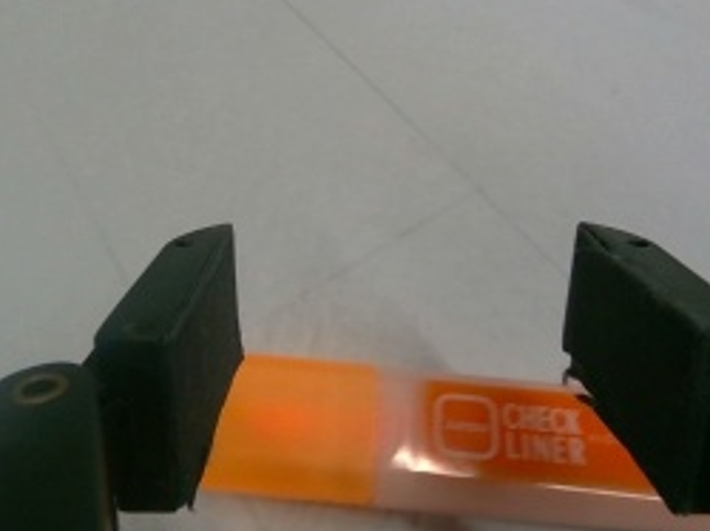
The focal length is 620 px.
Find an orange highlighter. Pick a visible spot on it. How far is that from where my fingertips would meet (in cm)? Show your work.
Where the fingertips would meet: at (397, 270), depth ~ 11.2 cm
Orange highlighter: at (342, 433), depth ~ 11.8 cm
Forward = object depth - fingertip depth = 11.8 - 11.2 = 0.6 cm
Right of the fingertips ~ -1.0 cm
Down from the fingertips ~ 3.1 cm
Distance = sqrt(forward**2 + right**2 + down**2) = sqrt(0.6**2 + (-1.0)**2 + 3.1**2) = 3.3 cm
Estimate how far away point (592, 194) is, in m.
0.171
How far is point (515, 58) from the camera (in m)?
0.202
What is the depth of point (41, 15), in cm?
21.7
